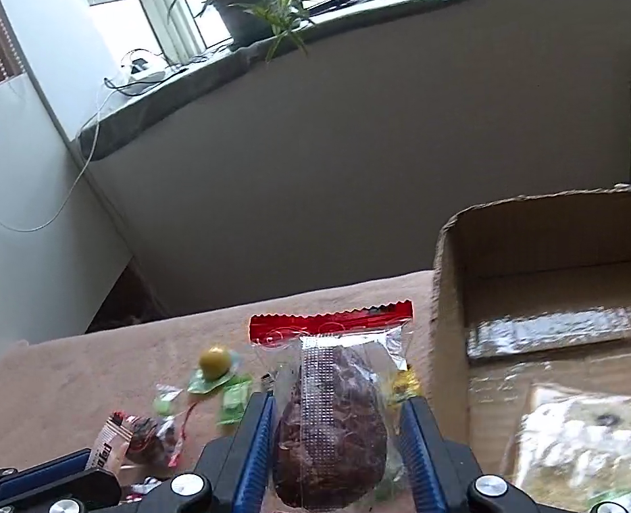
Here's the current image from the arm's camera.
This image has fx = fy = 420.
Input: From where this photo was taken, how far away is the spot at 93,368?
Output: 39.4 cm
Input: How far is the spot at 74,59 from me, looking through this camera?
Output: 78.8 cm
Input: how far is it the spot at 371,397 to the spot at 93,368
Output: 39.5 cm
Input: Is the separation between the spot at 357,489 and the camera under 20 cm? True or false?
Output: True
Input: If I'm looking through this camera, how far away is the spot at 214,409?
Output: 29.4 cm
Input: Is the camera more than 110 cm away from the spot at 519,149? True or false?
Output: False
